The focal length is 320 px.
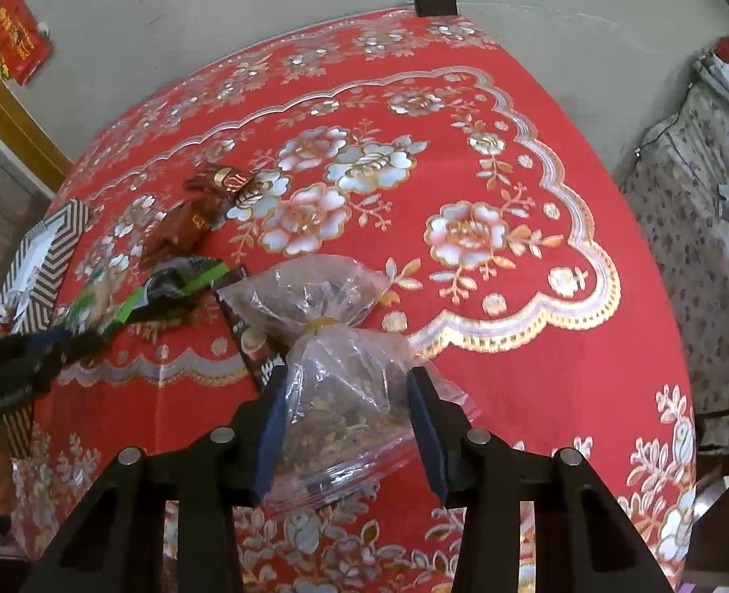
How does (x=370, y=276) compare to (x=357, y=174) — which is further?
(x=357, y=174)

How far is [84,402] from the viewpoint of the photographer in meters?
0.178

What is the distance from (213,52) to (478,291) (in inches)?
25.85

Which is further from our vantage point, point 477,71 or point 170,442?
point 477,71

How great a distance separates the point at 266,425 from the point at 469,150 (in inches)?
8.22

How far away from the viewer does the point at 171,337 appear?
0.608 ft

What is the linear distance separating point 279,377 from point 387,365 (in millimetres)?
39

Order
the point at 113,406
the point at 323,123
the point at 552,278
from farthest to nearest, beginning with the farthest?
the point at 323,123, the point at 113,406, the point at 552,278

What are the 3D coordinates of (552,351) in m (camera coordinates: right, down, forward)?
(0.091, 0.026, 0.136)

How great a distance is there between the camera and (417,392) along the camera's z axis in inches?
3.75

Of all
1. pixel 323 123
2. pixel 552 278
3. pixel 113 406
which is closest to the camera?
pixel 552 278

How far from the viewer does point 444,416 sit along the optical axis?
81 millimetres

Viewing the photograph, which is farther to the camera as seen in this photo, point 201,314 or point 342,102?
point 342,102

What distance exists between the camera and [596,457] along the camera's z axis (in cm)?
10.8

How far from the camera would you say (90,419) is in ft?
0.559

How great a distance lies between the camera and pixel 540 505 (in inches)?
2.31

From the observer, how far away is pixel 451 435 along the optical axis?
0.073 metres

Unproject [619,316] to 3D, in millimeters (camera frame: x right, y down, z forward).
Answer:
(137, 10, 133)

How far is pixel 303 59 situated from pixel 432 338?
1.321 feet

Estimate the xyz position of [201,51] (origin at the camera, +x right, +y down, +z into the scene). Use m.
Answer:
(-0.310, -0.485, 0.434)

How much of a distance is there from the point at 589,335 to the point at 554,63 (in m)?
0.711

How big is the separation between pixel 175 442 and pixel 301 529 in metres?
0.091

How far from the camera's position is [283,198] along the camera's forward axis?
21.6 cm
